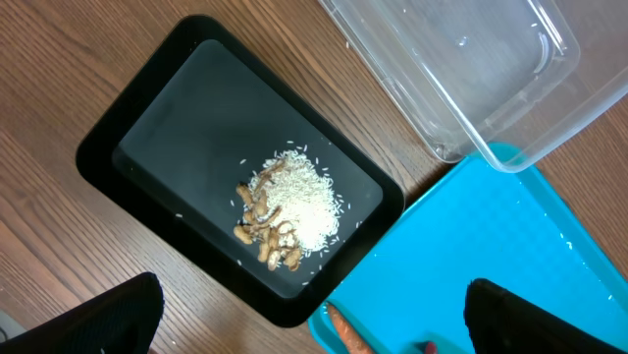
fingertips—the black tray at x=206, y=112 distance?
27.2 cm
